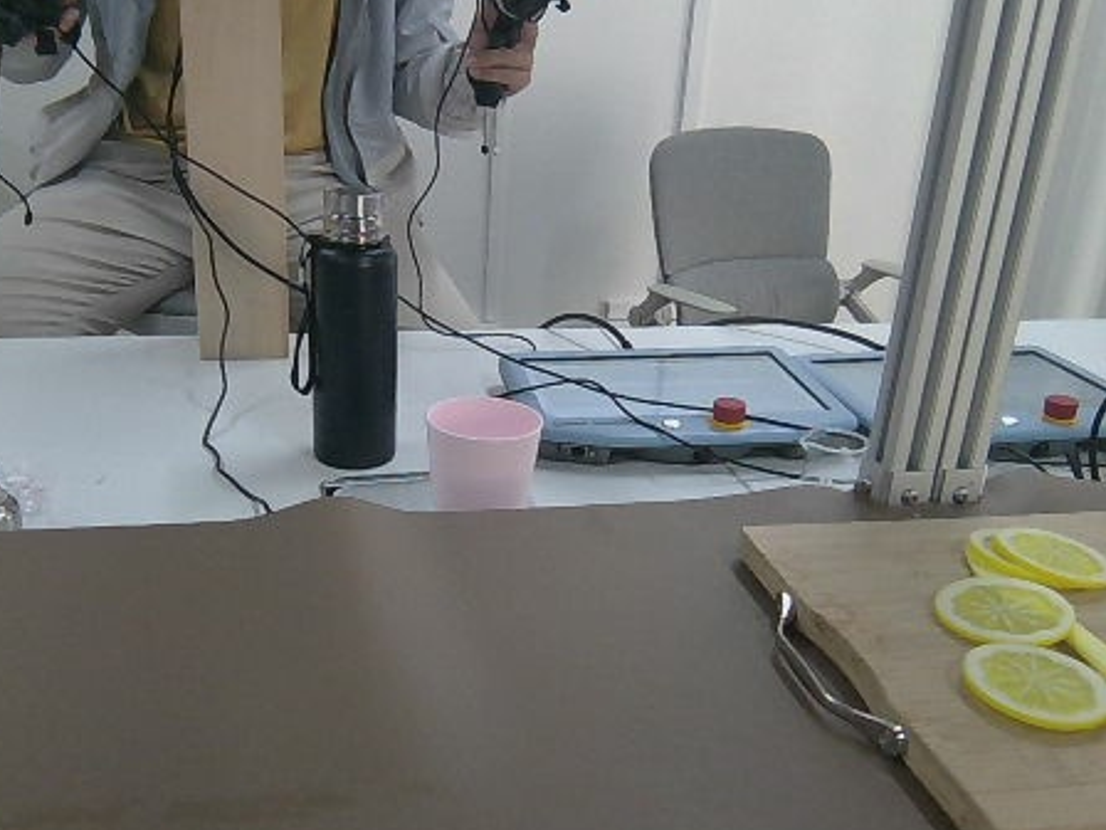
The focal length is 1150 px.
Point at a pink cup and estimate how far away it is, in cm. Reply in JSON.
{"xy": [480, 438], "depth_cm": 75.6}
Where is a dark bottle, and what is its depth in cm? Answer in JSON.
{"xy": [354, 277], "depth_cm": 90.4}
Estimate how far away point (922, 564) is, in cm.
58.4
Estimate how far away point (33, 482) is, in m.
0.917
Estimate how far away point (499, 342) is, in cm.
130.0
